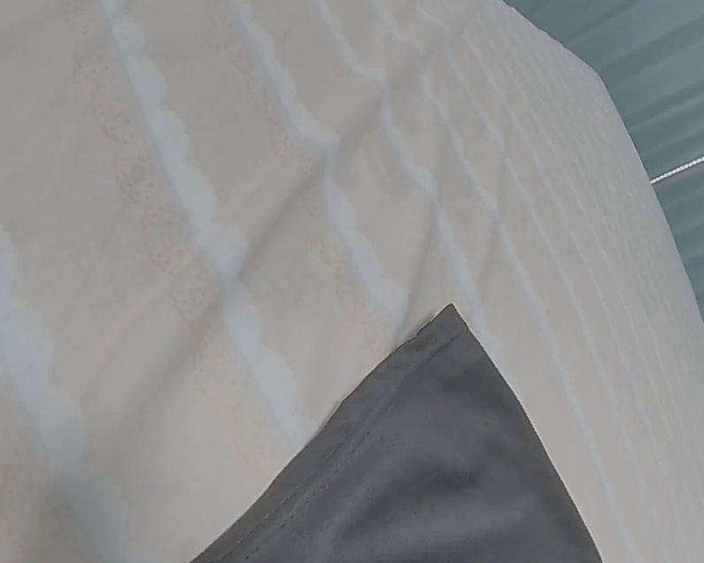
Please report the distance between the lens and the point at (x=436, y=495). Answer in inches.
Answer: approximately 7.3 inches
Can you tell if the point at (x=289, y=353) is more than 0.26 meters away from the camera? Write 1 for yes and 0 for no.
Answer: 0
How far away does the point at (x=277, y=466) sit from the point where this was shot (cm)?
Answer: approximately 15.9 centimeters
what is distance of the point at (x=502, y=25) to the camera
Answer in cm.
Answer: approximately 60.2 centimeters
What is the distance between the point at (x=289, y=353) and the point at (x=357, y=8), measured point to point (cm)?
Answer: approximately 28.2 centimeters
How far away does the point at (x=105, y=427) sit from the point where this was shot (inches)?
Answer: approximately 5.1 inches
